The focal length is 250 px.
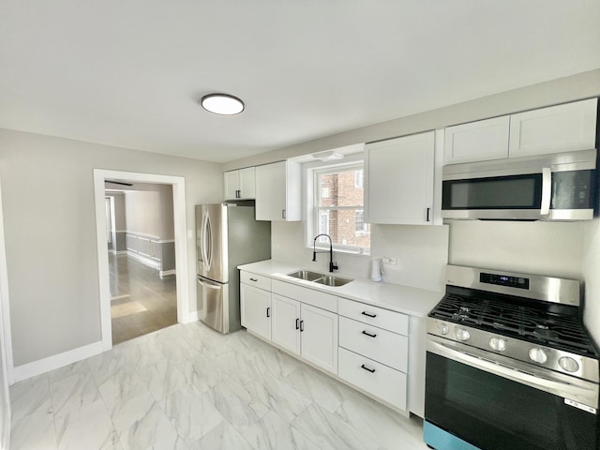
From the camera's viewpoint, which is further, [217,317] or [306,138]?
[217,317]

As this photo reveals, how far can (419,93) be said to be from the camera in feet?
5.65

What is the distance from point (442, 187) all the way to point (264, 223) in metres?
2.48

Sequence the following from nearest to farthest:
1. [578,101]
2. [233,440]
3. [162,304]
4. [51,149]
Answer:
[578,101]
[233,440]
[51,149]
[162,304]

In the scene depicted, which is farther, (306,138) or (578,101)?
(306,138)

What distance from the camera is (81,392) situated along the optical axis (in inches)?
89.4

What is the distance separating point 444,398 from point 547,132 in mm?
1812

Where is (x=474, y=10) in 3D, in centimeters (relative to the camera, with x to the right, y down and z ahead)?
(73, -89, 103)

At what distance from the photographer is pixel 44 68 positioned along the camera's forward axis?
4.57 feet

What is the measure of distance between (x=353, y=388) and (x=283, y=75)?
2.62m

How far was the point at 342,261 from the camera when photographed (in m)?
2.93

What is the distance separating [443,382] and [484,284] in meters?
0.81

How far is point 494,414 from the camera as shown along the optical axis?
1435mm

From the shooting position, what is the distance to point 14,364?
95.0 inches

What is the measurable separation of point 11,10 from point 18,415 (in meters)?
2.83

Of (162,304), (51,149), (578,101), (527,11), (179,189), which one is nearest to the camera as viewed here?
(527,11)

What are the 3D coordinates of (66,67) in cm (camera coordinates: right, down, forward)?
(-131, -88, 139)

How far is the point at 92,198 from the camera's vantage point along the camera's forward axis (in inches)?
112

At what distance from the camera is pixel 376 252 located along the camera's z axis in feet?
8.59

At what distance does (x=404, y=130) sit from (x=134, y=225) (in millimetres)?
9008

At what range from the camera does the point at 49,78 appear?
4.89 ft

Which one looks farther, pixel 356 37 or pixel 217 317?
pixel 217 317

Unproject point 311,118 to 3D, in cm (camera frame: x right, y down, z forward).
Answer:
(10, -94, 218)
